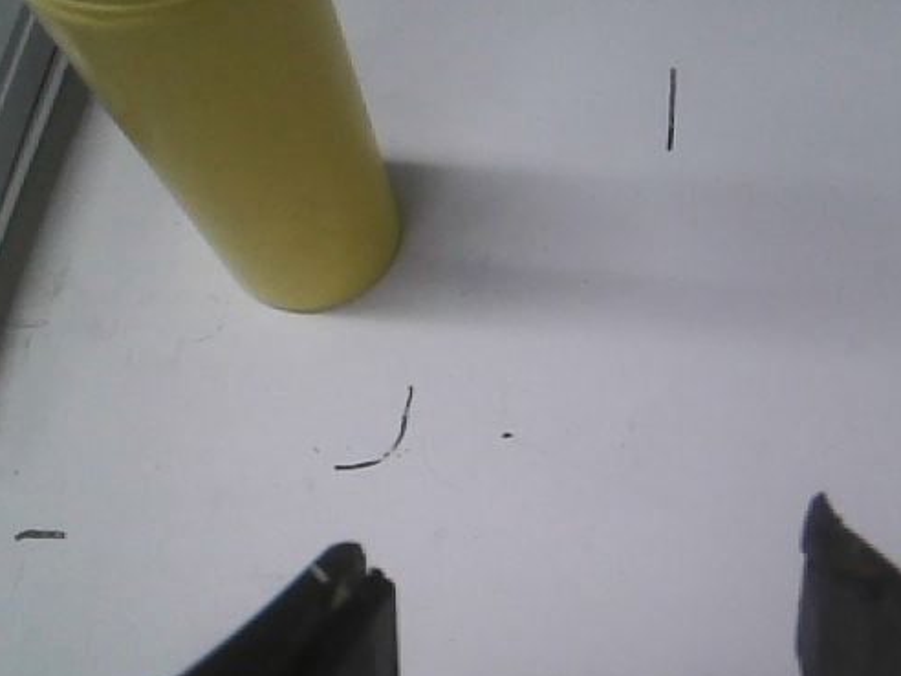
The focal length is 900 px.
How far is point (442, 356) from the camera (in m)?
0.311
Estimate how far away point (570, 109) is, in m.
0.350
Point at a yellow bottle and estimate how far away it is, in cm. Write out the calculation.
Location: (235, 123)
Edge pixels: (136, 147), (332, 0)
Size in pixels = sqrt((332 - 136)**2 + (147 - 0)**2) = 245 px
Actual size ~ 6.3 cm
Distance from the camera = focal length * actual size / size in pixels = 900 * 6.3 / 245 = 23.1 cm
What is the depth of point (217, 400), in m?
0.302
